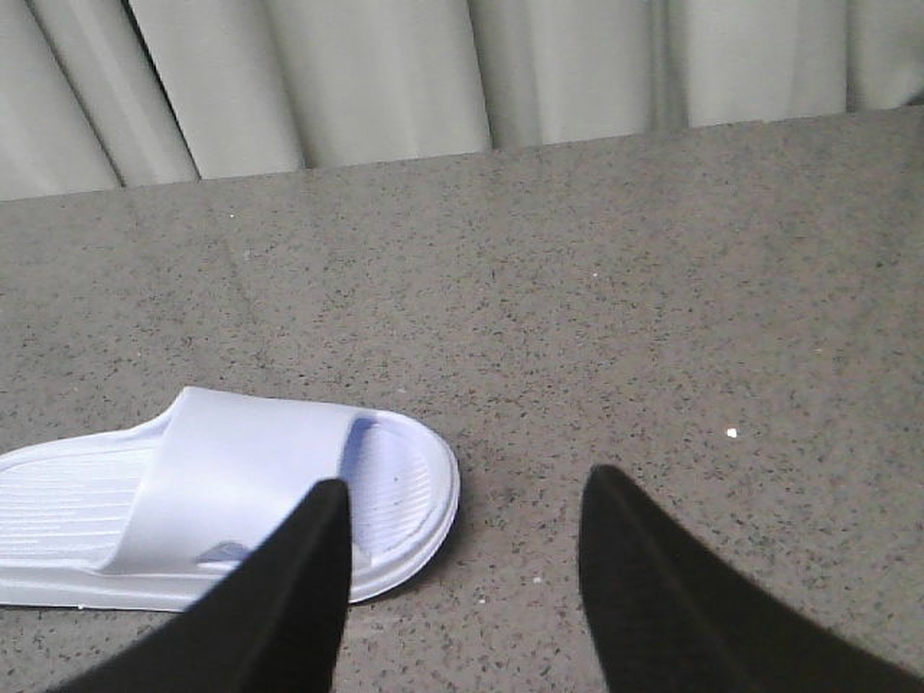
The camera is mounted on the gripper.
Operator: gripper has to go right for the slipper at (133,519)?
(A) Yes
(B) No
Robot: (B) No
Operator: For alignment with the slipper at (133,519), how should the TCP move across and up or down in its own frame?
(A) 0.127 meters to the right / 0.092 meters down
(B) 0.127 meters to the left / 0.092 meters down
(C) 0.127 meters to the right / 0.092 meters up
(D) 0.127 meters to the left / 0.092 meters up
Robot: (B) 0.127 meters to the left / 0.092 meters down
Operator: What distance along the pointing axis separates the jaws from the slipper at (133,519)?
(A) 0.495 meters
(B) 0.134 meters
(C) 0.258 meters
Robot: (B) 0.134 meters
